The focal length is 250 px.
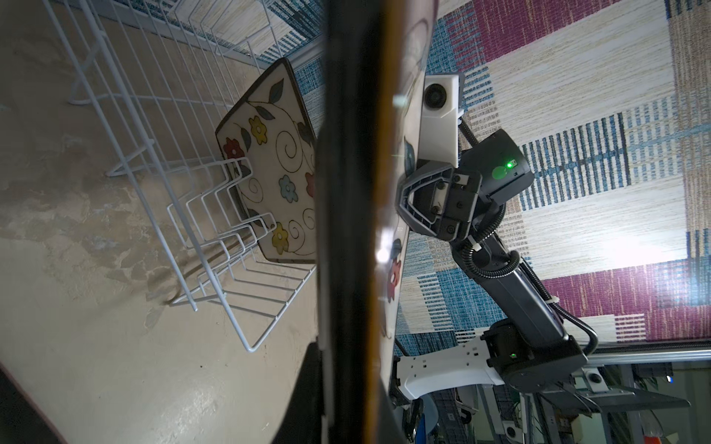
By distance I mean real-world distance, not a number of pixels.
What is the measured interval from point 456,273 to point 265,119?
708mm

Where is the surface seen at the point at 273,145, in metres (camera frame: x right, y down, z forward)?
(-0.087, -0.081, 0.306)

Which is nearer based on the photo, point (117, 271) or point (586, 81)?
point (117, 271)

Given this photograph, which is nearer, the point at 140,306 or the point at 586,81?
the point at 140,306

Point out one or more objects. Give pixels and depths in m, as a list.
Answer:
- square flower plate (269, 173): 0.334 m

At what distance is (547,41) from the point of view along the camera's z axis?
0.550 m

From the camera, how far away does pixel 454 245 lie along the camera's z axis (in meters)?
0.328

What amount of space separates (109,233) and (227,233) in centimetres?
15.0

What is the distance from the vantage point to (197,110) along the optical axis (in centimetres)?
40.3

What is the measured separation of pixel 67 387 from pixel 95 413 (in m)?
0.032

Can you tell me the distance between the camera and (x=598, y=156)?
0.583m

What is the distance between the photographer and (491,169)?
0.942 feet

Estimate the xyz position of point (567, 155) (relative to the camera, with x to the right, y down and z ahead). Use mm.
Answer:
(541, -137, 600)

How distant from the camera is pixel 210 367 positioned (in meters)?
0.320

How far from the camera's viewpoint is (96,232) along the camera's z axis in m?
0.250

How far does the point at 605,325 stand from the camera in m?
0.694

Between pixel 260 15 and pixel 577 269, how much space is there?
964mm

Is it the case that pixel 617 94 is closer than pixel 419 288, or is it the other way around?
pixel 617 94
